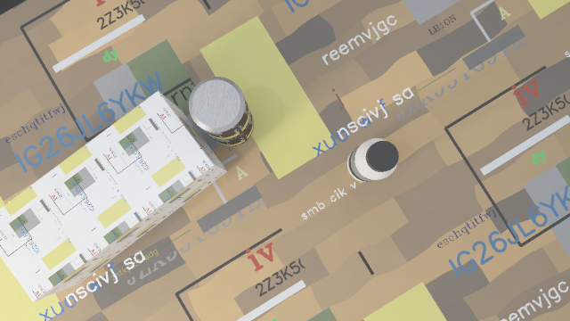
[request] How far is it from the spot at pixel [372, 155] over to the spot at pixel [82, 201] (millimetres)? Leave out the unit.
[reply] 283
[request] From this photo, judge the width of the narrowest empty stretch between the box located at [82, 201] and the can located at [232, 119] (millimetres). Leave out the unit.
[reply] 11
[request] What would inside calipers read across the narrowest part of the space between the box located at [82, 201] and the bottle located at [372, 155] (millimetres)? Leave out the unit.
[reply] 142
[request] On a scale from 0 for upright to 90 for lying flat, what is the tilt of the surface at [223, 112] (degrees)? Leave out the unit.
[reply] 90
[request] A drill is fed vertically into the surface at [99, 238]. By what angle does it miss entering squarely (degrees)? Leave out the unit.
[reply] 0
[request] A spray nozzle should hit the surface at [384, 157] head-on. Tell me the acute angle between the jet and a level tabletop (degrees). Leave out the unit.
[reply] 90
